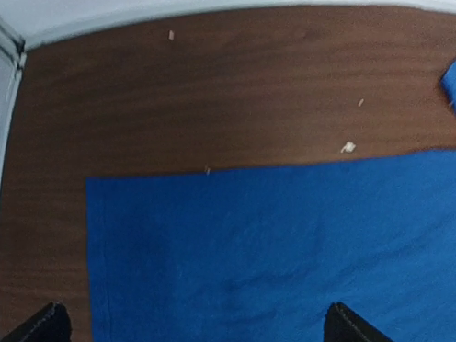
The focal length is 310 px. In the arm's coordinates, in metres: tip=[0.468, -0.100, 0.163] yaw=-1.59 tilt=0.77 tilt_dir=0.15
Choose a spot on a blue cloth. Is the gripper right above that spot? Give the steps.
Blue cloth: pixel (219, 269)
Spot straight below the gripper: (228, 291)
Gap right in the picture ≈ -0.006 m
Gap up in the picture ≈ 0.018 m
Picture right, in the arm's axes = (cos(yaw), sin(yaw)) = (cos(-1.59), sin(-1.59)) = (-0.019, -1.000)
Picture up, in the arm's axes = (-sin(yaw), cos(yaw)) = (1.000, -0.019)
Move = gap right * picture right + gap up * picture up = -0.006 * (-0.019, -1.000) + 0.018 * (1.000, -0.019) = (0.018, 0.006) m
New position = tip + move = (0.468, -0.100) + (0.018, 0.006) = (0.486, -0.094) m
Distance to move = sqrt(0.018^2 + 0.006^2) = 0.019 m
Lined up (within 0.02 m)? 0.019 < 0.02, so yes
